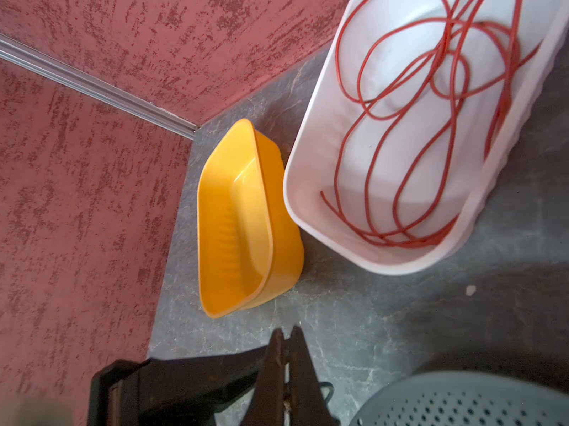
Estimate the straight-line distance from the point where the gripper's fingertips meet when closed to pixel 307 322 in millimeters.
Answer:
193

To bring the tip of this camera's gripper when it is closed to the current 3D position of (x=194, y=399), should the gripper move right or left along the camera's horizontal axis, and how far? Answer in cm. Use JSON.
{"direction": "left", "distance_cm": 4.2}

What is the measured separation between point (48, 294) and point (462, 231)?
77.3 cm

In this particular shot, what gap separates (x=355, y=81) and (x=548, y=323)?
0.23m

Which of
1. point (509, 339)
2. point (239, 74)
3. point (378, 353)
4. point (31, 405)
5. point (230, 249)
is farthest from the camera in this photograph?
point (31, 405)

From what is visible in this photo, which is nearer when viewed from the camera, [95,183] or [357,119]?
[357,119]

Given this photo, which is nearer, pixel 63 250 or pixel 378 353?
pixel 378 353

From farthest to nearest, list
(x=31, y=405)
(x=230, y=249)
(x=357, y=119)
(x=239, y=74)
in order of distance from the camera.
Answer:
(x=31, y=405)
(x=239, y=74)
(x=230, y=249)
(x=357, y=119)

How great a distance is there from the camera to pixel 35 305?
1.740 feet

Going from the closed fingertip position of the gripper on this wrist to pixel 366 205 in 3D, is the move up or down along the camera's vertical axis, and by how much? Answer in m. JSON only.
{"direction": "up", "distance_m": 0.056}

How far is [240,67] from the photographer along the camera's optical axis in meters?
0.45

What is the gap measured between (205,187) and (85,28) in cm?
34.3

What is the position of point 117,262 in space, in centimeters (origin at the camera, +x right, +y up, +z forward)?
(-43.9, -12.1, 63.2)

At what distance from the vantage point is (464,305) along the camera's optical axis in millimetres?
176

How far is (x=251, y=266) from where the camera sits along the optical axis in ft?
1.21

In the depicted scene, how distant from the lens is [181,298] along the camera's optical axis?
53.8cm

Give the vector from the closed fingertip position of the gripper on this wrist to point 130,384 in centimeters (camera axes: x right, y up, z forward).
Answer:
(-7.5, -3.3, 2.6)

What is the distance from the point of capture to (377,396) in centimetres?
14.6

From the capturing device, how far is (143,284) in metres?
0.67

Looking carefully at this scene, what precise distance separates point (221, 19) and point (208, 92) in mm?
219

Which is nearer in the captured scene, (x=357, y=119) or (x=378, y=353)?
(x=378, y=353)

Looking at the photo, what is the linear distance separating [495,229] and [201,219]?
35.8cm

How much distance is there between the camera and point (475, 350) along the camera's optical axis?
16.7 cm

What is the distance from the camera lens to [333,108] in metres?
0.25

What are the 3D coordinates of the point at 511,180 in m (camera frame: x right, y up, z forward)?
(0.159, 0.021, 0.169)

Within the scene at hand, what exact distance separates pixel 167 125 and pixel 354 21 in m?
0.63

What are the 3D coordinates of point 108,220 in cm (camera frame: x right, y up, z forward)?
(-45.4, -1.8, 61.7)
